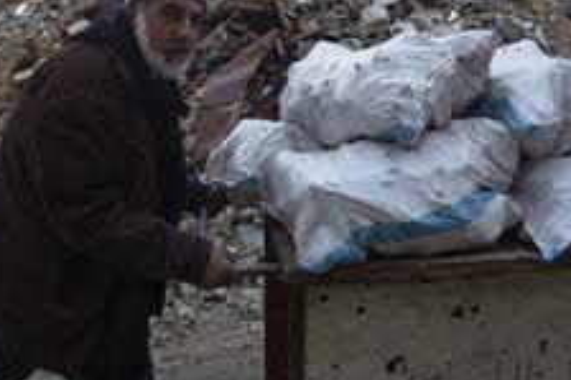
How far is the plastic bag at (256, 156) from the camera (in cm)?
235.1
